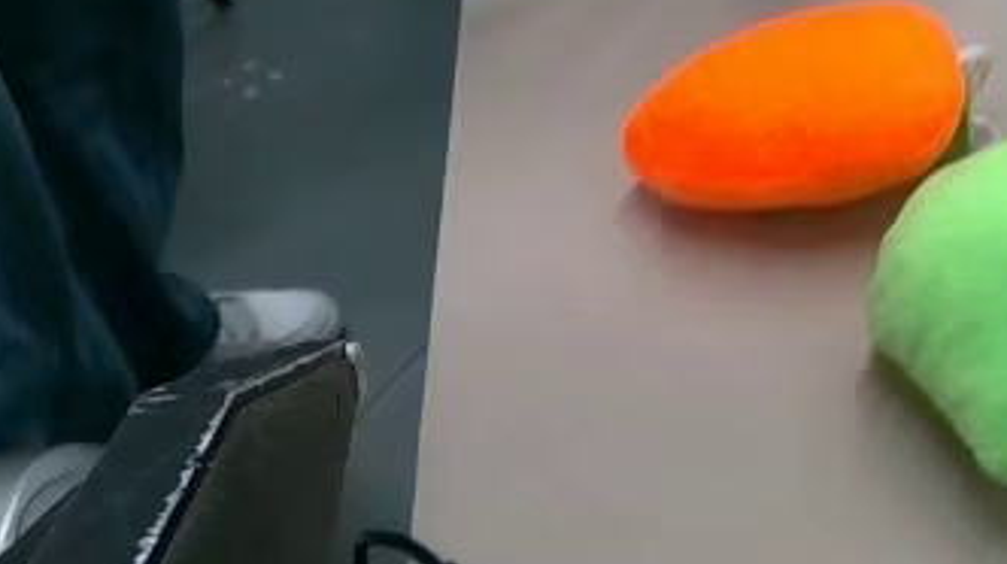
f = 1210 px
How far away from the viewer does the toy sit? 314 mm
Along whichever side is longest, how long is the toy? 94 mm
